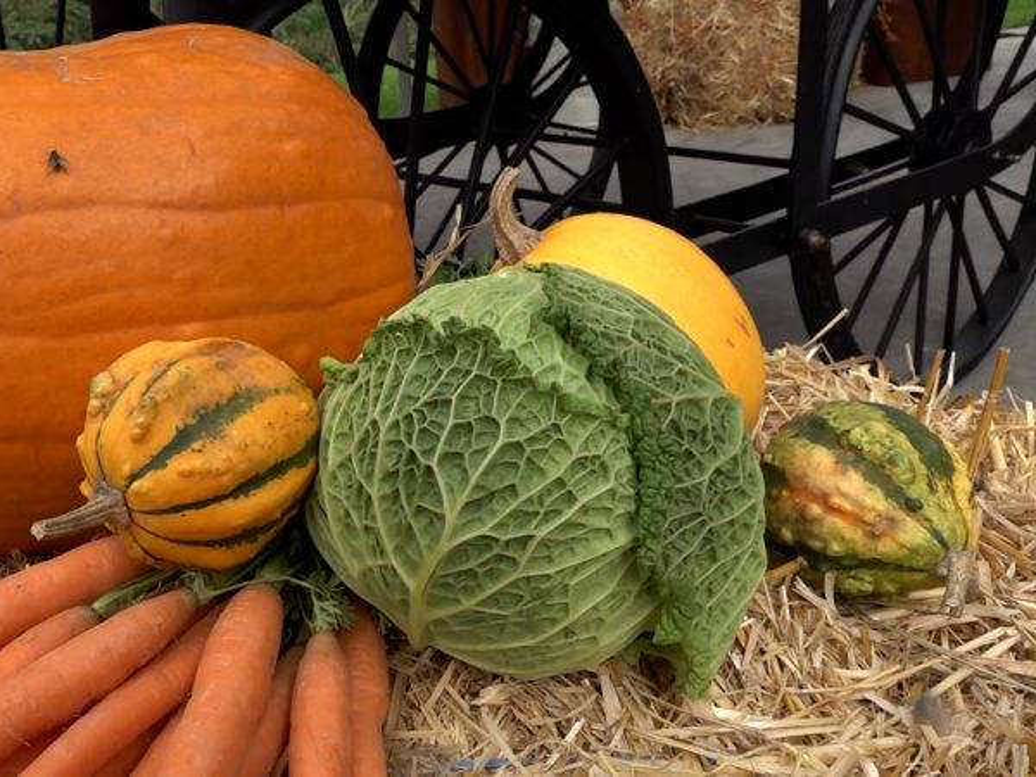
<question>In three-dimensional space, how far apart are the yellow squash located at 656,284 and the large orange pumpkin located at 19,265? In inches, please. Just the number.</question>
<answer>15.0</answer>
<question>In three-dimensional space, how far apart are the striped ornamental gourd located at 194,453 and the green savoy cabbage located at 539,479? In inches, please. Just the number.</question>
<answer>6.6</answer>
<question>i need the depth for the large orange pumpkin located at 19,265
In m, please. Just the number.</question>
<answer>0.809</answer>
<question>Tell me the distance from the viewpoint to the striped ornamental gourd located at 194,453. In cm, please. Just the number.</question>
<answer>72.0</answer>
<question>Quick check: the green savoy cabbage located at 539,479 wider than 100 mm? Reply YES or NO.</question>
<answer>YES.</answer>
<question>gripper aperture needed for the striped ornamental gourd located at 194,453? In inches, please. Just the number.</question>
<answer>4.7</answer>
